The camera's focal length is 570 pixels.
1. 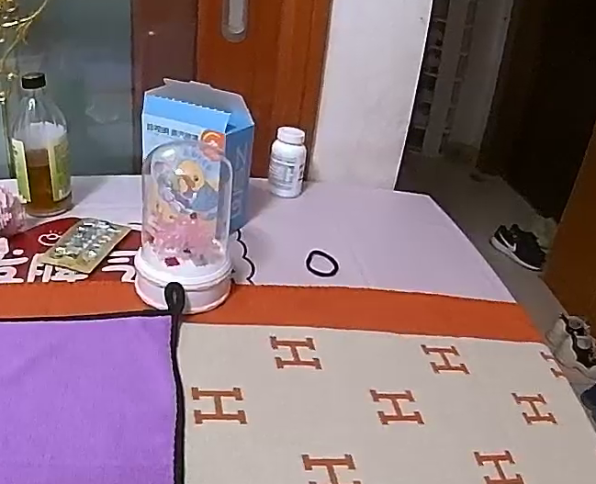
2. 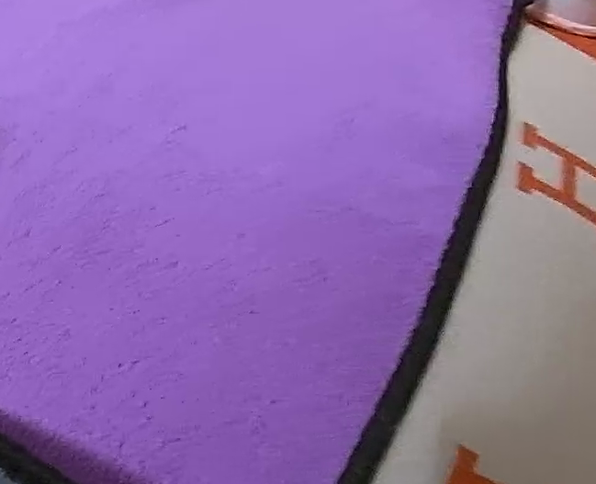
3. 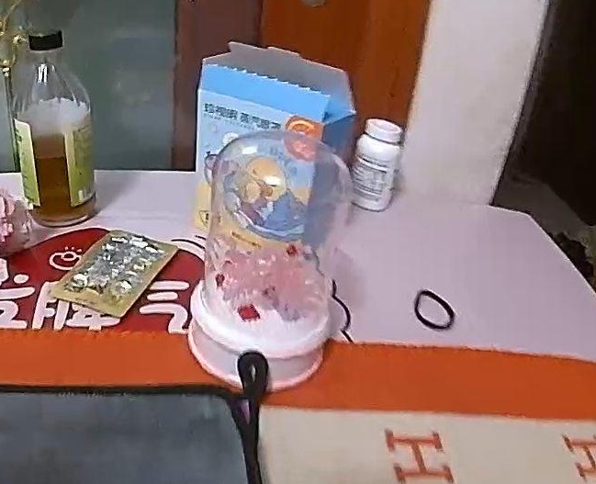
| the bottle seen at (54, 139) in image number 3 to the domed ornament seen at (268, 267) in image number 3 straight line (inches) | 10.3 |
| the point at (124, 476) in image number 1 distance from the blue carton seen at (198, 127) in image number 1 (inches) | 16.3 |
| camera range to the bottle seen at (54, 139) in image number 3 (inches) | 19.1 |
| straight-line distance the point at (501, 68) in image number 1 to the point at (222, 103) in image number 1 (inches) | 125.6 |
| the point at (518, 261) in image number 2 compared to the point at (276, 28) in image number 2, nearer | point at (518, 261) in image number 2 |
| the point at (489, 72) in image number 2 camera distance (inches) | 9.4 |
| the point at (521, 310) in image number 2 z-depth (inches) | 6.9 |
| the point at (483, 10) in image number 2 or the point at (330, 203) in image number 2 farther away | point at (483, 10) in image number 2 |
